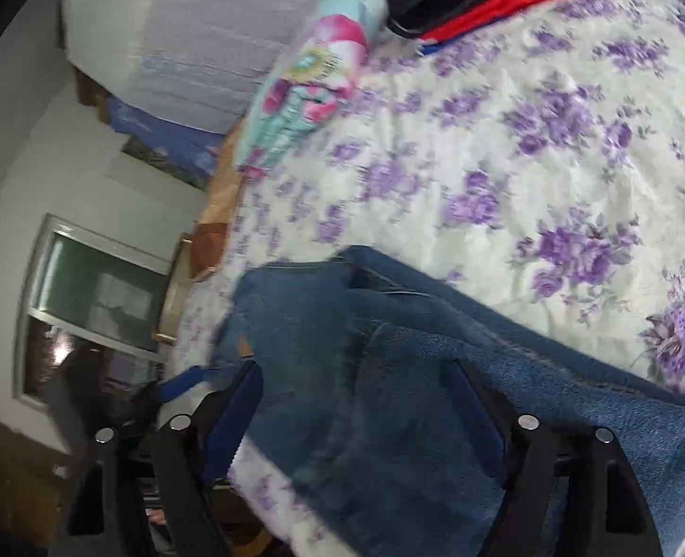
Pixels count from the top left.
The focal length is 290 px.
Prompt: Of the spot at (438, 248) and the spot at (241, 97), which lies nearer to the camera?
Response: spot at (438, 248)

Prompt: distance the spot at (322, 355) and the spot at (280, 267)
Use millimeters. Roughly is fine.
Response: 128

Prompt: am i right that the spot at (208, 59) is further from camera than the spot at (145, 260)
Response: nope

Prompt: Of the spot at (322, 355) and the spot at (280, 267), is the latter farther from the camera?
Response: yep

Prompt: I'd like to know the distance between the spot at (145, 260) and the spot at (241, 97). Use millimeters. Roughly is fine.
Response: 1199

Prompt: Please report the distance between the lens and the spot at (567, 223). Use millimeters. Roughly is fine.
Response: 112

